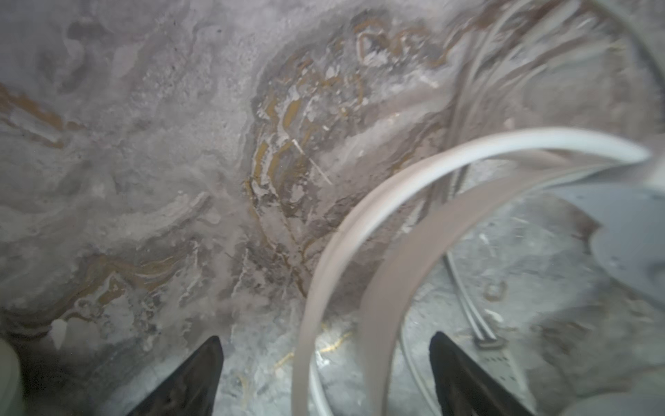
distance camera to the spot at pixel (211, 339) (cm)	8.6
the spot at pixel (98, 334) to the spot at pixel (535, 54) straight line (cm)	25.3
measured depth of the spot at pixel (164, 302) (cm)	11.0
